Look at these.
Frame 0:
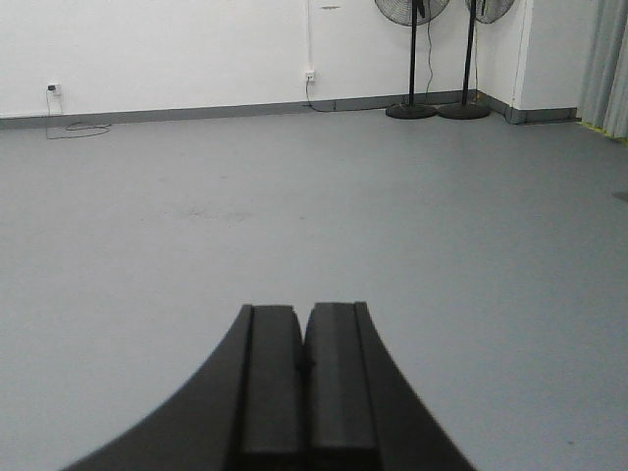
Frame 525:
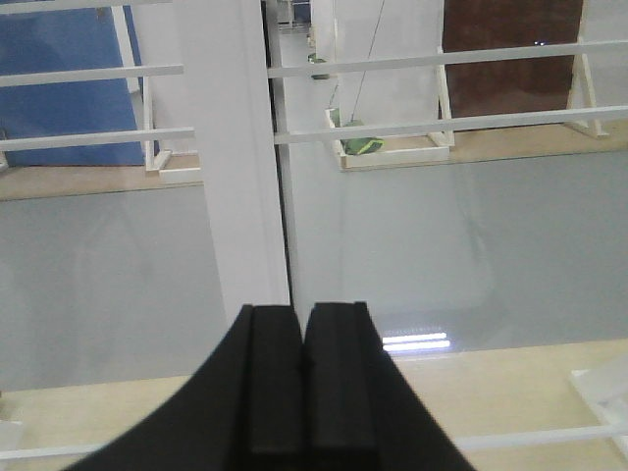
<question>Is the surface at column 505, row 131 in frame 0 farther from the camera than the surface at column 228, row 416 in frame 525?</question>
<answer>Yes</answer>
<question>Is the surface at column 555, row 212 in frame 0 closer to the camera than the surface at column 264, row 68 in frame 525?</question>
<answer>No</answer>
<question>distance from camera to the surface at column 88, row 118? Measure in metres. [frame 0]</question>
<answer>~4.03 m</answer>
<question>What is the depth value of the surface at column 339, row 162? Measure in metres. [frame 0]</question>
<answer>~2.91 m</answer>
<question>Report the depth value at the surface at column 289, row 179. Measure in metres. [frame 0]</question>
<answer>~2.71 m</answer>
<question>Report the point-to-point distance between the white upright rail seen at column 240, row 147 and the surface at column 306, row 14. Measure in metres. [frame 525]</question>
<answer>~0.14 m</answer>
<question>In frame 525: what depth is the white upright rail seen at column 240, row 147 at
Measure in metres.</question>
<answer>~0.48 m</answer>
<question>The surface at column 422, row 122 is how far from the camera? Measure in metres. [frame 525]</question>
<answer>~0.50 m</answer>
